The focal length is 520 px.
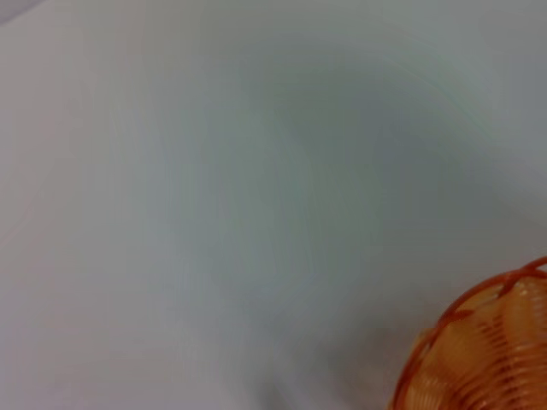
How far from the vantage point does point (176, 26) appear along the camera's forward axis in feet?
0.975

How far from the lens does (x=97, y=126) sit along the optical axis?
0.269 metres

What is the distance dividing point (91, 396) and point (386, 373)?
0.125 m

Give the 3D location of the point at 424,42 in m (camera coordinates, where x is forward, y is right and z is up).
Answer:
(0.302, 0.090, 0.095)

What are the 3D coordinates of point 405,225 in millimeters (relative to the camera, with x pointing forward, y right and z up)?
(257, 68, -9)

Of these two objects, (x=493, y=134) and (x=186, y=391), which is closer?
(x=186, y=391)

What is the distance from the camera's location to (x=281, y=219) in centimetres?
25.5

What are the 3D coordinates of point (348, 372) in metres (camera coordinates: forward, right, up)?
(0.228, 0.035, -0.072)

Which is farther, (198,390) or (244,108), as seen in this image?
(244,108)

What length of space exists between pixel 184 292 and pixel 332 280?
0.227ft

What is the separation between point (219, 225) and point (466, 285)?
12.0 centimetres

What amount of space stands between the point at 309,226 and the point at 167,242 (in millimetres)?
69

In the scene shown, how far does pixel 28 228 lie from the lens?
0.808ft

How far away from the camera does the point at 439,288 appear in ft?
0.806

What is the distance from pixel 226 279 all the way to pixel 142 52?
0.138m

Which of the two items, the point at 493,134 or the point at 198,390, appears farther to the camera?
the point at 493,134

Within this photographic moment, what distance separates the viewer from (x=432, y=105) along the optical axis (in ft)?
0.937

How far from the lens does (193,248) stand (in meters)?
0.246

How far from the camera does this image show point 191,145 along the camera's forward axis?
26.8 cm

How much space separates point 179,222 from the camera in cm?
25.1

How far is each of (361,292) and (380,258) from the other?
20mm
